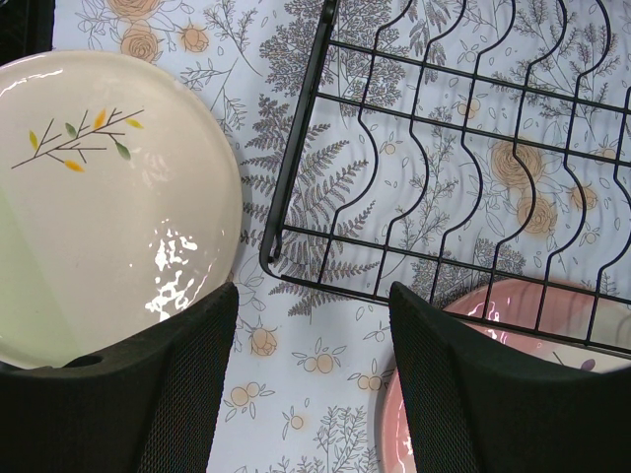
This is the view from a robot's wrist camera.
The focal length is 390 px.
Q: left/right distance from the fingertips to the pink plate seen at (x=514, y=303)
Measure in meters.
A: 0.13 meters right.
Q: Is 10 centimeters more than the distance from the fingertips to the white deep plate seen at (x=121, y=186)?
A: Nope.
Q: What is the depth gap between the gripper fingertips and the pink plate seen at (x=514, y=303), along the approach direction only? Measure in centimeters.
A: 5 centimeters.
